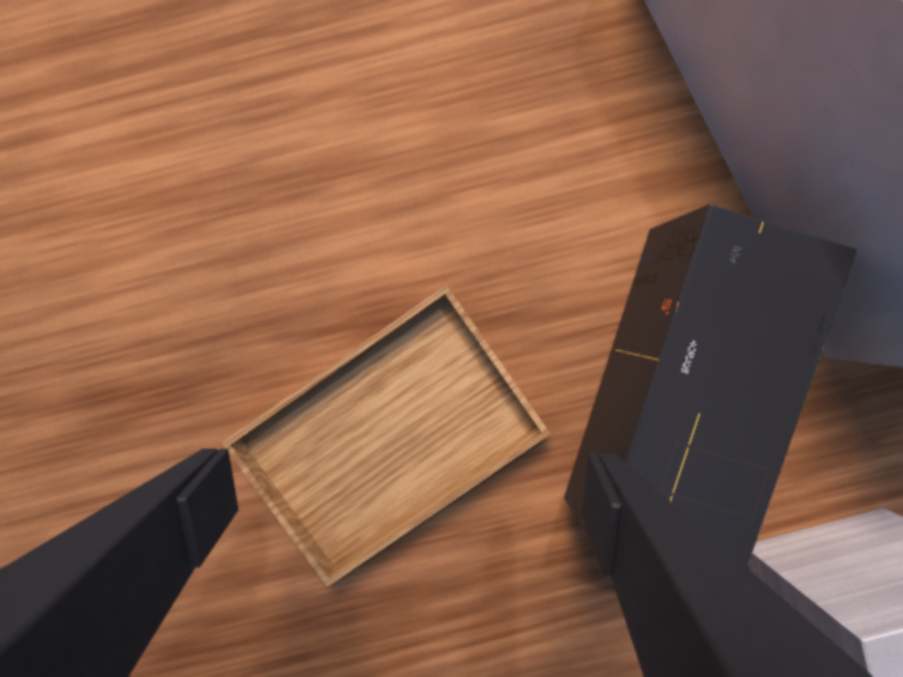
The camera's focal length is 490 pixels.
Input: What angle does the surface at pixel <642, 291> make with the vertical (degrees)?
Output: 0
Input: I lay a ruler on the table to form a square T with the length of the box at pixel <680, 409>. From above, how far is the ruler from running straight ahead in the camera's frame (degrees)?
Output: 73
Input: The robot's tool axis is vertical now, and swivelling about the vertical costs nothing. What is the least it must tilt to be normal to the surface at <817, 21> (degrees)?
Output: 90
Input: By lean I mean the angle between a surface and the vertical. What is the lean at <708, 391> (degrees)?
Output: 90
